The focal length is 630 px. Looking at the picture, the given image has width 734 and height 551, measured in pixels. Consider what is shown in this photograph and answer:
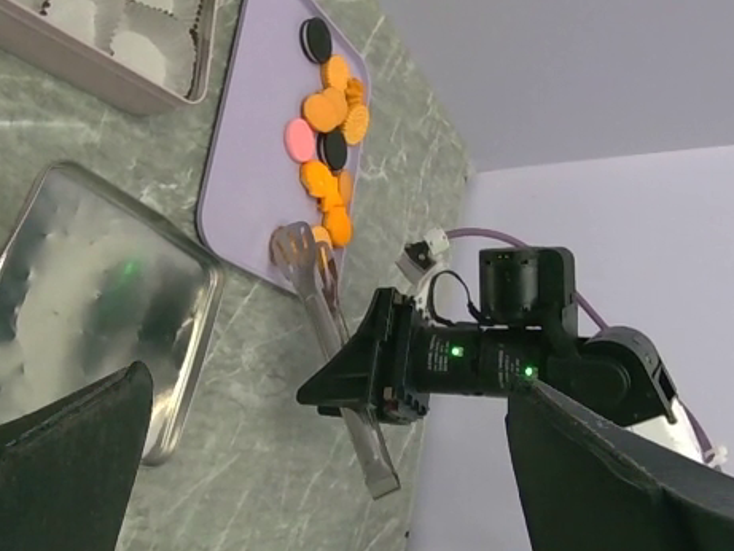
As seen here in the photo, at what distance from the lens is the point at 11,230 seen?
0.398 metres

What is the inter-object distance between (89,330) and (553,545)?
0.408 m

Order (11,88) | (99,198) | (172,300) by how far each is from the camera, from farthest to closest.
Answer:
1. (172,300)
2. (99,198)
3. (11,88)

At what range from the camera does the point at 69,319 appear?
431 millimetres

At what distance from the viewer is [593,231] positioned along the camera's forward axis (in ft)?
3.259

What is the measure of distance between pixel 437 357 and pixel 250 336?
0.193 meters

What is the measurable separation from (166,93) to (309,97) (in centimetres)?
24.0

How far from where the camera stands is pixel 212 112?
22.00 inches

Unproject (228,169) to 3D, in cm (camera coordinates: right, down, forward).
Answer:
(-12.7, -9.6, 57.1)

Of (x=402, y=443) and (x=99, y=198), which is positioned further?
(x=402, y=443)

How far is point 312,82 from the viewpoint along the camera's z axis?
0.687 metres

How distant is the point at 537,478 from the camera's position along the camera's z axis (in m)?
0.123

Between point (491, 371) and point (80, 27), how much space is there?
390 mm

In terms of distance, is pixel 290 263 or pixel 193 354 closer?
pixel 193 354

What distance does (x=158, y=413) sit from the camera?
0.496 metres

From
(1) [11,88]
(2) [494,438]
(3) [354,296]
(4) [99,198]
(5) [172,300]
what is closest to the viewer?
(1) [11,88]

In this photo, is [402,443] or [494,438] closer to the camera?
[402,443]

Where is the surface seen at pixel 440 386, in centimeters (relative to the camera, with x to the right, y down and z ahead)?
(5.9, 9.0, 50.3)

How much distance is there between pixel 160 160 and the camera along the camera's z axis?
1.664 ft

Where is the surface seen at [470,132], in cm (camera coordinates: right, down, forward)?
(17.1, -23.5, 104.9)

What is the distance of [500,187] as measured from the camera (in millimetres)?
1113

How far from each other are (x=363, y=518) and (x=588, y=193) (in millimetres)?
623

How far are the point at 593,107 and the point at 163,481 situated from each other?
2.541 ft
